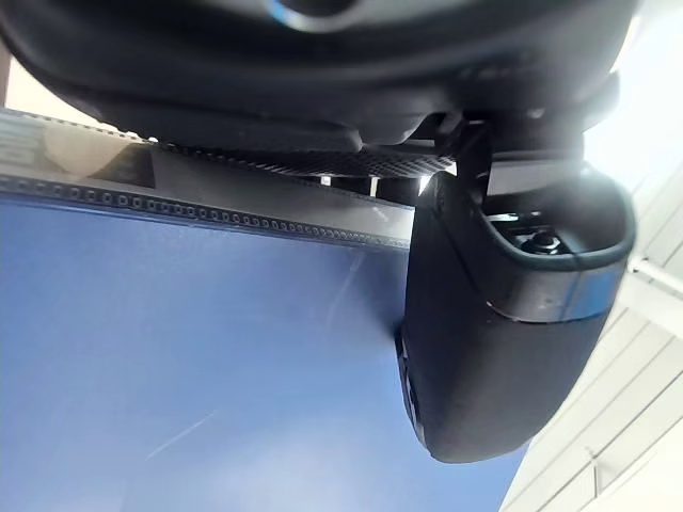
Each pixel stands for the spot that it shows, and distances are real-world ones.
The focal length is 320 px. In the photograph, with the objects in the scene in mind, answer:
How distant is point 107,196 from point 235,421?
66 millimetres

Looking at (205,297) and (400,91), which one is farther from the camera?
(205,297)

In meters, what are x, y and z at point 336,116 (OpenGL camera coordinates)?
(-0.003, 0.025, -0.052)

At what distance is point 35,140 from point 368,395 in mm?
114

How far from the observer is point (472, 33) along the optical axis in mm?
38

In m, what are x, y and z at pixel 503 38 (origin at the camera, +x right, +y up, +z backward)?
(0.018, 0.028, -0.038)

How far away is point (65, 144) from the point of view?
3.06 inches

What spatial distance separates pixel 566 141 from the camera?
0.05 meters

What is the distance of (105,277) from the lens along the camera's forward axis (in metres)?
0.07

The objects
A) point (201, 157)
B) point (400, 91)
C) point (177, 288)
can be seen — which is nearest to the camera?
point (400, 91)

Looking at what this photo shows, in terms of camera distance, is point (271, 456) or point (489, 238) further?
point (271, 456)

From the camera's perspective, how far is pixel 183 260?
0.232ft

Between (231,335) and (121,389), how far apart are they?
0.03 metres

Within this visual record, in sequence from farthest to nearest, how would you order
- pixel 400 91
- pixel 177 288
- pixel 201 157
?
pixel 201 157 → pixel 177 288 → pixel 400 91

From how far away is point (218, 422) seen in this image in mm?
89

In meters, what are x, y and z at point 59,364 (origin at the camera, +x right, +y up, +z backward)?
(-0.064, -0.020, -0.069)

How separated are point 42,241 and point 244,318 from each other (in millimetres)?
42

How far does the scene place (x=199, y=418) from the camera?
8.6 centimetres

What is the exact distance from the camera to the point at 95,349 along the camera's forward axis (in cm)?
7.1

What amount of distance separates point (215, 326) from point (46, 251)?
0.04m

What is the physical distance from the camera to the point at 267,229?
7.8cm

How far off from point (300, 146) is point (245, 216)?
0.083 ft

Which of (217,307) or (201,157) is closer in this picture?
(217,307)
